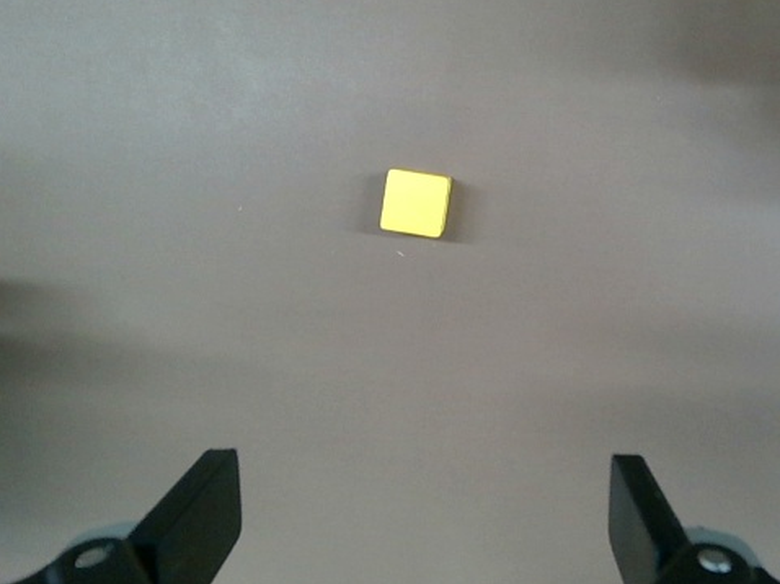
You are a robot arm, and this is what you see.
Current distance from fingertips to the yellow block at (415, 204)?
around 36.3 cm

